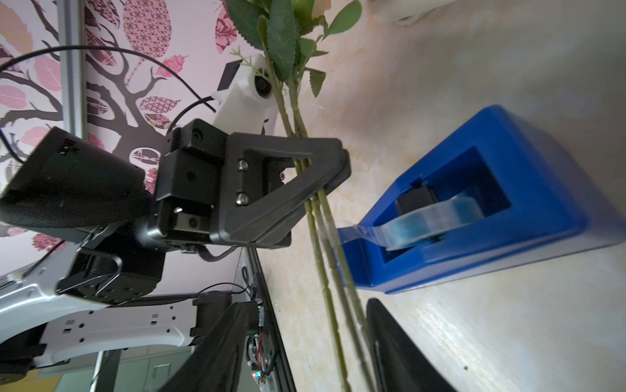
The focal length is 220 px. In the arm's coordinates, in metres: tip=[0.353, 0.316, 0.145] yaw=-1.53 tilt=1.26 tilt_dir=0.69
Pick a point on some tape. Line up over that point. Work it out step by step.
Tape: at (437, 217)
Going straight down, the gripper lands at: (473, 306)
Offset right in the picture ≈ 0.032 m, after correcting for the viewing angle (in raw pixels, the point is left of the landing spot)
Offset up in the picture ≈ 0.040 m
Picture right, in the arm's axes = (cos(yaw), sin(yaw)) = (cos(-1.53), sin(-1.53)) = (0.041, -0.999)
Picture up, in the arm's axes = (-sin(yaw), cos(yaw)) = (0.999, 0.041)
Move = offset right × picture right + offset up × picture up = 0.032 × (0.041, -0.999) + 0.040 × (0.999, 0.041) = (0.041, -0.030) m
Target = tip + move = (0.353, 0.316) + (0.041, -0.030) = (0.394, 0.286) m
Length of the move = √(0.041² + (-0.030)²) = 0.051 m
Lined up already (within 0.02 m)? 0.051 ≥ 0.02, so no
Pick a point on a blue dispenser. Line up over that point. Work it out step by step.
Blue dispenser: at (542, 190)
Going straight down, the gripper lands at: (473, 306)
Offset right in the picture ≈ 0.070 m
Offset up in the picture ≈ 0.041 m
Picture right, in the arm's axes = (cos(yaw), sin(yaw)) = (cos(-1.53), sin(-1.53)) = (0.041, -0.999)
Picture up, in the arm's axes = (-sin(yaw), cos(yaw)) = (0.999, 0.041)
Move = offset right × picture right + offset up × picture up = 0.070 × (0.041, -0.999) + 0.041 × (0.999, 0.041) = (0.044, -0.068) m
Target = tip + move = (0.353, 0.316) + (0.044, -0.068) = (0.397, 0.248) m
Length of the move = √(0.044² + (-0.068)²) = 0.081 m
Lined up already (within 0.02 m)? 0.081 ≥ 0.02, so no
